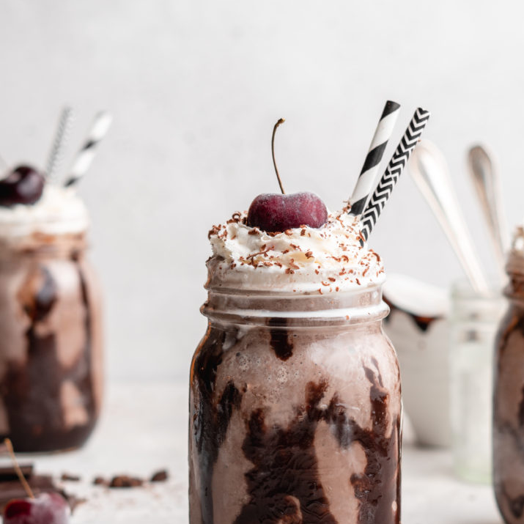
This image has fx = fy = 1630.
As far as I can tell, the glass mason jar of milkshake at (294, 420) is 60.6 cm from the camera.
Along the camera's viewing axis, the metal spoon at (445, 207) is 85.1 cm out.
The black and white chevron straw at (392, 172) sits 64.3 cm from the camera.
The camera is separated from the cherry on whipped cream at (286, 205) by 61.6 cm.
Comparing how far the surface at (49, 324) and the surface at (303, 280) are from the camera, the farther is the surface at (49, 324).
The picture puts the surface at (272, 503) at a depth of 60.9 cm.
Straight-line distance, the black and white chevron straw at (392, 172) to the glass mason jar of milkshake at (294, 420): 10.9 cm.
